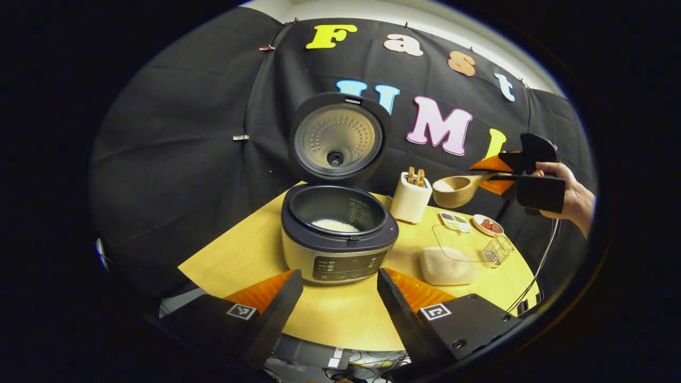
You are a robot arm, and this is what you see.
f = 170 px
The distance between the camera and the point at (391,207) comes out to 700 mm.
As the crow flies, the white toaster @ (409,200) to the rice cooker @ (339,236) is 408 mm.
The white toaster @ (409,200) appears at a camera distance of 580 mm.
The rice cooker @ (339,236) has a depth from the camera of 264 mm.
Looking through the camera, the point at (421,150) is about 776 mm away.
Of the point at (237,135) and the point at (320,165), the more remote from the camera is the point at (237,135).
